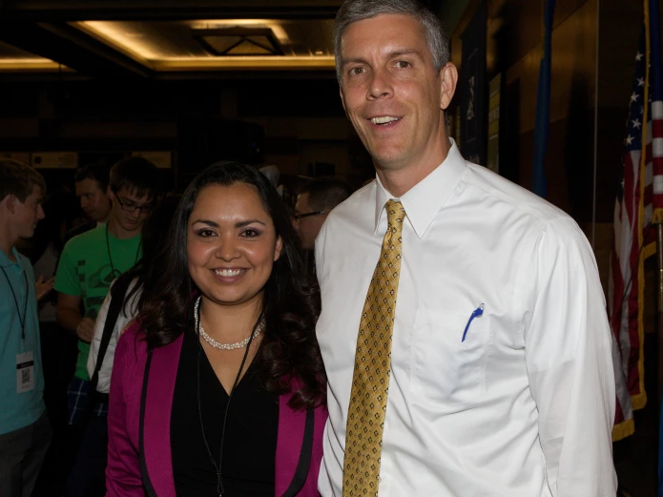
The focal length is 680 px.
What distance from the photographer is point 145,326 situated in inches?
74.5

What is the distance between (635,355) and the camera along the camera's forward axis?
90.9 inches

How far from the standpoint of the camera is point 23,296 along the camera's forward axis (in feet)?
9.97

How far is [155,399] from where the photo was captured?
176 centimetres

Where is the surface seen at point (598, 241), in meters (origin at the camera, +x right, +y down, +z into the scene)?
(1.03, -0.03, 2.63)

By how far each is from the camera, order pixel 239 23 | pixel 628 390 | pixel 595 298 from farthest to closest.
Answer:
1. pixel 239 23
2. pixel 628 390
3. pixel 595 298

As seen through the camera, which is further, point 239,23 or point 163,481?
point 239,23

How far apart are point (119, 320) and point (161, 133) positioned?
35.7 ft

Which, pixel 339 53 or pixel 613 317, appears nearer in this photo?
pixel 339 53

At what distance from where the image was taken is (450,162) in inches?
59.3

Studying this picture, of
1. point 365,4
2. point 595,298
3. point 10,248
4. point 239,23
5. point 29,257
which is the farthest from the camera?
point 239,23

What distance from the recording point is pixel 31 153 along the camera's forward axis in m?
12.8

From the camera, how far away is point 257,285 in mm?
1816

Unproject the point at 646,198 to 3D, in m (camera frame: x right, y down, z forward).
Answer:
(1.04, -0.16, 2.25)

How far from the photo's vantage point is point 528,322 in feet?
4.36

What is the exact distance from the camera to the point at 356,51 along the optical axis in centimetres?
153

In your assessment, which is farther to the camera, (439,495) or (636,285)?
(636,285)

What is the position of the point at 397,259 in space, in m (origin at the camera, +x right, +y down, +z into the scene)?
(0.14, 0.02, 1.48)

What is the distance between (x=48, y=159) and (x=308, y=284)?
1198 centimetres

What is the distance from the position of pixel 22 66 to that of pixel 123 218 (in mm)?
9980

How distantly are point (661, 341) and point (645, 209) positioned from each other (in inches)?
17.4

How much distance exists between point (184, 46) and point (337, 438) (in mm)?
9518

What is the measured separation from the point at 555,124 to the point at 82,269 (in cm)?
236
